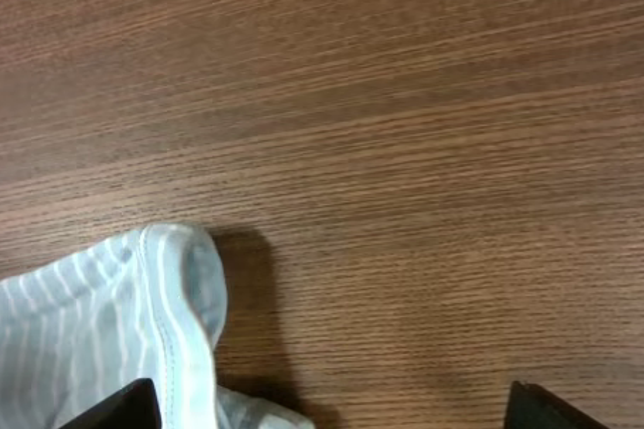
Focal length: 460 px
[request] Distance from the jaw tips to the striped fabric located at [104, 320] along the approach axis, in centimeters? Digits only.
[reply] 8.0
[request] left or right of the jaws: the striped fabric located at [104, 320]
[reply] left
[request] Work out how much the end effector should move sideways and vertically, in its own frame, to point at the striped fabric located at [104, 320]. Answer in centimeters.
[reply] 9.7 to the left, 3.6 down
